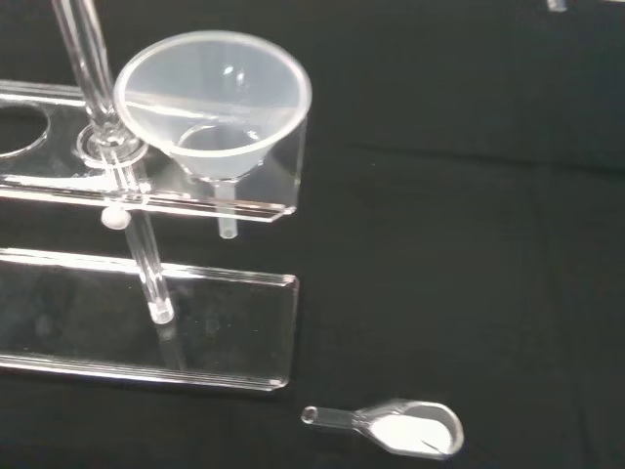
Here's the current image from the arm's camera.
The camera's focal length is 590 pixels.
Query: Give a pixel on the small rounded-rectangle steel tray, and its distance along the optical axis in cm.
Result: no small rounded-rectangle steel tray in this image
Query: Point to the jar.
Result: not found
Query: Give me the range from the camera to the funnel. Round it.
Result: 32 cm
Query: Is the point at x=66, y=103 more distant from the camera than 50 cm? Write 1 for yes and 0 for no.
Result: 0
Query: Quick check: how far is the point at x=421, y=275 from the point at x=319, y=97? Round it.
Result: 24 cm
